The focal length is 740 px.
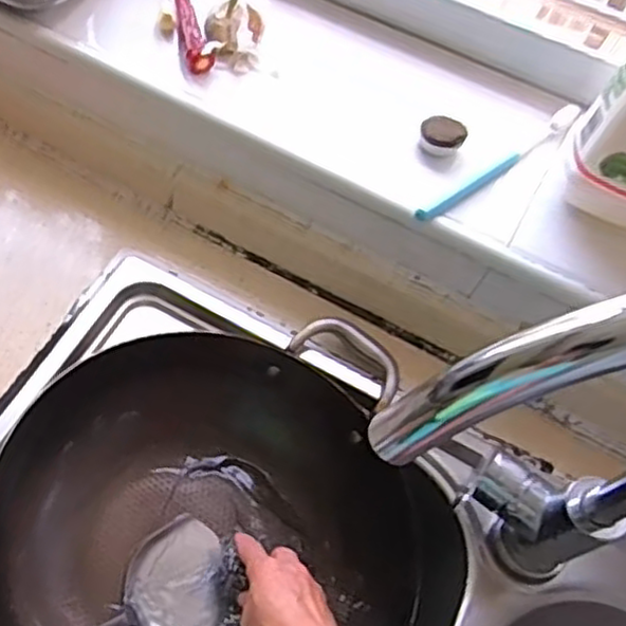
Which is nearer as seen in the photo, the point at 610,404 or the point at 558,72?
the point at 610,404

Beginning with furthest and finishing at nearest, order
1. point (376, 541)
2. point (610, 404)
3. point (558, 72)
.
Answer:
point (558, 72)
point (610, 404)
point (376, 541)

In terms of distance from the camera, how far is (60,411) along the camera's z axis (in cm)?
52.9

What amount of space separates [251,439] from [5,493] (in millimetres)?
221

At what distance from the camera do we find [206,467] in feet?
2.038

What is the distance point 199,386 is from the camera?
623 mm

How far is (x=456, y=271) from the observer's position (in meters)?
0.627

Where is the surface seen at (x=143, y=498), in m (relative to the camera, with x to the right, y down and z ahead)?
(-0.142, 0.157, 0.591)

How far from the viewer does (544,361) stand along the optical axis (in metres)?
0.283

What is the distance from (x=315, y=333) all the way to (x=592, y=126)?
9.57 inches

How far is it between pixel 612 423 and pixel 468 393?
41.4 centimetres

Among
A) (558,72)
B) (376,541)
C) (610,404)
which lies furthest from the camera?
(558,72)

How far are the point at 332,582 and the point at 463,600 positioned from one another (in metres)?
0.100

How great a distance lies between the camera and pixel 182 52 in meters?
0.648

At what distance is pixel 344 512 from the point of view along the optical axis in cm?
60.6

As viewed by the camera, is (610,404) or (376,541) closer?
(376,541)

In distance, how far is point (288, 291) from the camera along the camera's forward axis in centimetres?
67.5

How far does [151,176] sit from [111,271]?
0.315ft

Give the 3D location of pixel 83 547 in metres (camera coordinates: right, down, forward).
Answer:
(-0.182, 0.188, 0.547)

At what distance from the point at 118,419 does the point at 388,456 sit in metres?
0.343

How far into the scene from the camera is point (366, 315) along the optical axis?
26.42 inches

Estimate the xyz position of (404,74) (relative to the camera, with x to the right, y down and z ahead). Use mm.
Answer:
(69, -199, 702)

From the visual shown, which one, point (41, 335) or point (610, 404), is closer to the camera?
point (41, 335)
